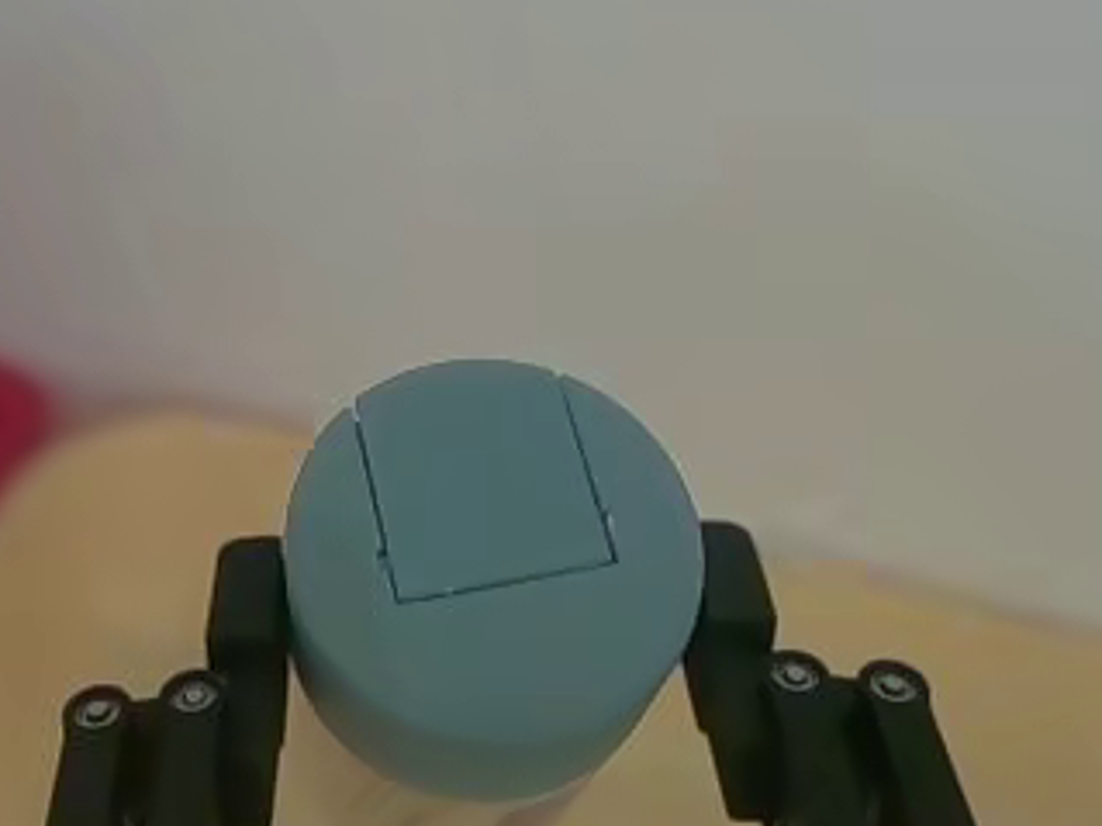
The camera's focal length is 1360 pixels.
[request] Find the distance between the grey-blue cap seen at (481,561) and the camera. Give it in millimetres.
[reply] 161 mm
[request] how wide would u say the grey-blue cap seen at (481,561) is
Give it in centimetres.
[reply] 4.9 cm
